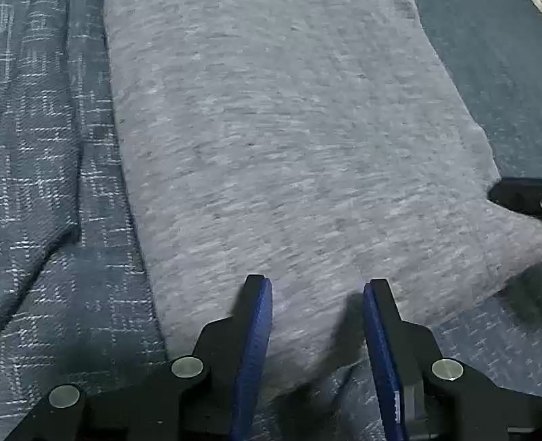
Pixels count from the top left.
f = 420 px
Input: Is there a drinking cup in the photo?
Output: No, there is no drinking cup in view.
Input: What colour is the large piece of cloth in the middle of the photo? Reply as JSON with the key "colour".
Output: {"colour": "grey"}
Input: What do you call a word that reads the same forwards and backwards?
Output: A palindrome
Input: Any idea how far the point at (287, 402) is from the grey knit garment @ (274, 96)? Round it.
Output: Somewhere around 5 inches.
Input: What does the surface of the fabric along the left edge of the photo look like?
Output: It has a woven, flecked texture with pale streaks on a dark background.
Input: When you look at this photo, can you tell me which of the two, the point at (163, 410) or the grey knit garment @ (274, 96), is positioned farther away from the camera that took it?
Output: The grey knit garment @ (274, 96), I'd say.
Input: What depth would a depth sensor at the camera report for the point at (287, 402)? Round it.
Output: Somewhere near 6 inches.
